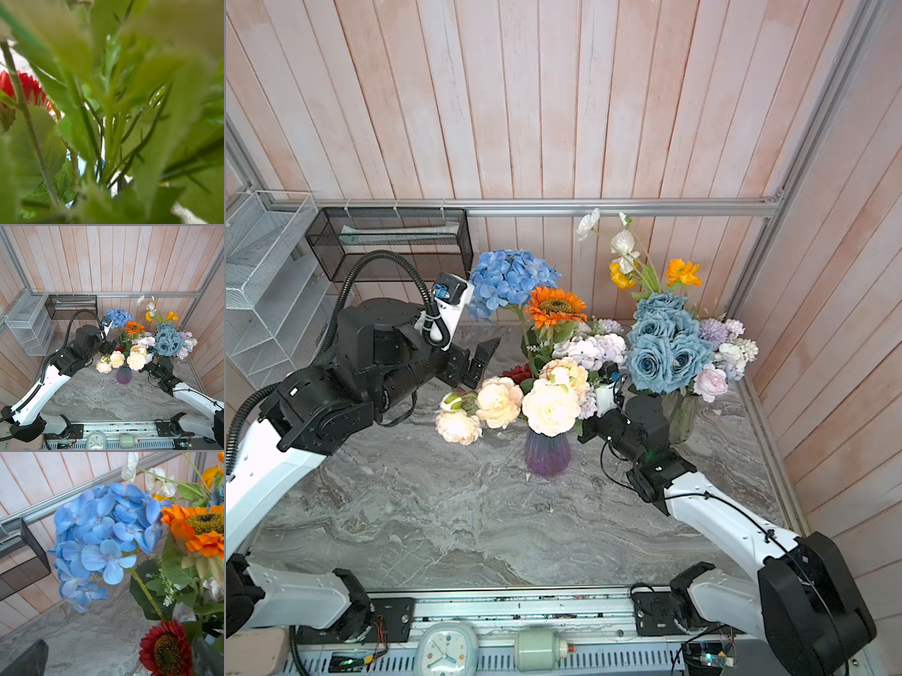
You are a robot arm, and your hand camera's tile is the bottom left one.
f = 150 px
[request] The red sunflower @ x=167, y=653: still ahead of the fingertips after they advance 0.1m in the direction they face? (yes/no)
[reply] no
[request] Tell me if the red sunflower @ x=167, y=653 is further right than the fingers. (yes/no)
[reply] yes
